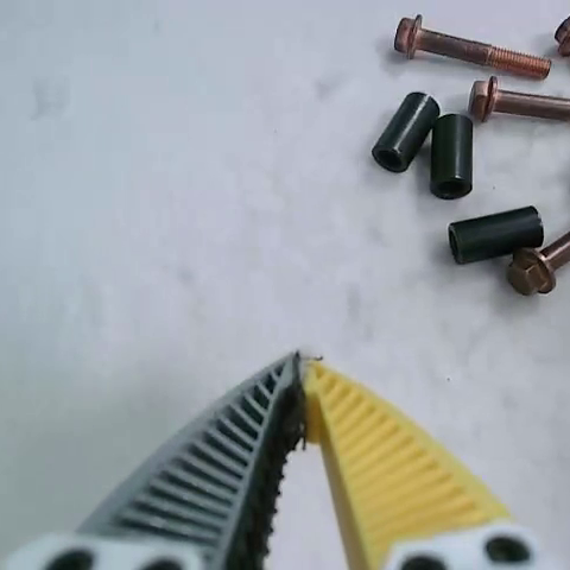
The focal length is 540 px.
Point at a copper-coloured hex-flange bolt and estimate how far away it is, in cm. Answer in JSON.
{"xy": [412, 38], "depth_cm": 23.9}
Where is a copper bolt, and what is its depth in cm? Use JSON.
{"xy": [488, 100], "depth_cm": 22.2}
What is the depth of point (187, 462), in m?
0.093
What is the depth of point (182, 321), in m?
0.208
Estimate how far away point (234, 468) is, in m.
0.092
